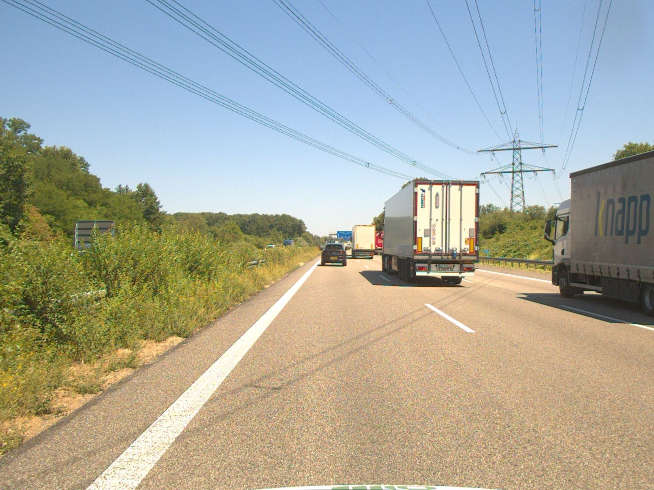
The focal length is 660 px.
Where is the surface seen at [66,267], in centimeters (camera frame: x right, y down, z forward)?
(-364, 30, 938)

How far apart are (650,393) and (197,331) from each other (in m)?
7.52

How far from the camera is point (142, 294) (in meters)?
11.2

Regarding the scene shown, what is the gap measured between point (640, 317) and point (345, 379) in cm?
986

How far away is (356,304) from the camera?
17589 mm

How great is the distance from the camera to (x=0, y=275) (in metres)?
7.18

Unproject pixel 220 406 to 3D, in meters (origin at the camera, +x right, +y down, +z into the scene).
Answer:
(-0.99, 1.44, 6.24)

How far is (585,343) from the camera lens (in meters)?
10.5

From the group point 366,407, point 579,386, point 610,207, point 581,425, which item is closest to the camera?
point 581,425

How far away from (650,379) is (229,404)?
4879 millimetres

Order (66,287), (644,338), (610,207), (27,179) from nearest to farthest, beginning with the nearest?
(66,287) < (644,338) < (610,207) < (27,179)

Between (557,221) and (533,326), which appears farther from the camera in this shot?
(557,221)

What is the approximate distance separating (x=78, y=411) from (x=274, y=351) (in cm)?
370

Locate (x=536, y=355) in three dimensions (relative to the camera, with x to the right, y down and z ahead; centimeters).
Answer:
(295, 150, 923)

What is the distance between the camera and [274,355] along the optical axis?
9.26 m

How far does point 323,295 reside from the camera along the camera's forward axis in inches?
800

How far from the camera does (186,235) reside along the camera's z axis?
66.5 feet

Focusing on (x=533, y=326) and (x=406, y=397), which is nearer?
(x=406, y=397)

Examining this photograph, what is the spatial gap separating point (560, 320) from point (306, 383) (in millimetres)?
8243

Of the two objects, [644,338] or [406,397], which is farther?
[644,338]

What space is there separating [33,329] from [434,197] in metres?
18.6

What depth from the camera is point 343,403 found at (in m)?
6.51

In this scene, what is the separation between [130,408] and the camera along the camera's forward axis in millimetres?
6249
